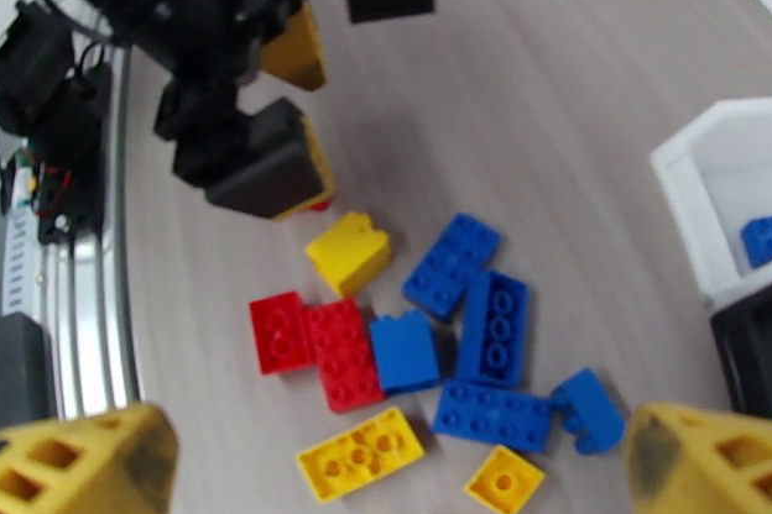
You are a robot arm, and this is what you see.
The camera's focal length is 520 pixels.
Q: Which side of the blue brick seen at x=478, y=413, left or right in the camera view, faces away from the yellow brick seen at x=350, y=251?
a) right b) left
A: a)
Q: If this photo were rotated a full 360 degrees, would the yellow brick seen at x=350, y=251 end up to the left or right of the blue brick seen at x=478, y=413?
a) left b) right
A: a)
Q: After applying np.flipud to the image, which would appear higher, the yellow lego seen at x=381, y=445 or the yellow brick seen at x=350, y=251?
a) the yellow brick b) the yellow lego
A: b)
